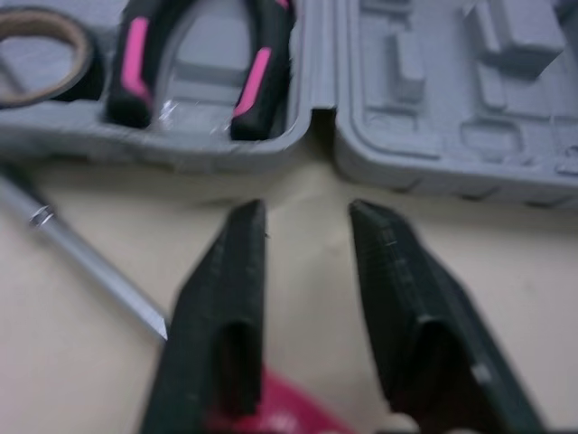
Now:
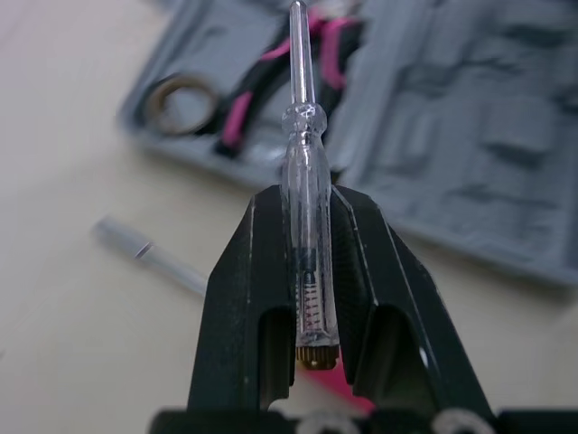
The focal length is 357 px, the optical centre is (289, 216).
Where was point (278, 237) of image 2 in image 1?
on the gripper
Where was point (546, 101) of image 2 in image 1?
out of view
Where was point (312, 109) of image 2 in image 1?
moved
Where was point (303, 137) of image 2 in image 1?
moved
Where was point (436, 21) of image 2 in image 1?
out of view
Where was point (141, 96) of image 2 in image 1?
out of view
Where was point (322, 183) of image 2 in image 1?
moved
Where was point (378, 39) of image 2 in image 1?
out of view
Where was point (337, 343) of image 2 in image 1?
on the gripper
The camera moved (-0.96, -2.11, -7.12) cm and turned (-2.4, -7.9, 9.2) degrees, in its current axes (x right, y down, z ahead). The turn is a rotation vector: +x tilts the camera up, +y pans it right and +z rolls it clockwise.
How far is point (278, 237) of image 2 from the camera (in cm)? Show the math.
Same point in image 1: it moves with the camera, so can't triangulate
Estimated depth ≈ 6.9 cm
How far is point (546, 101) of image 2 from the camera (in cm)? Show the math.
Same point in image 1: out of view, so can't triangulate
Estimated depth ≈ 18.3 cm
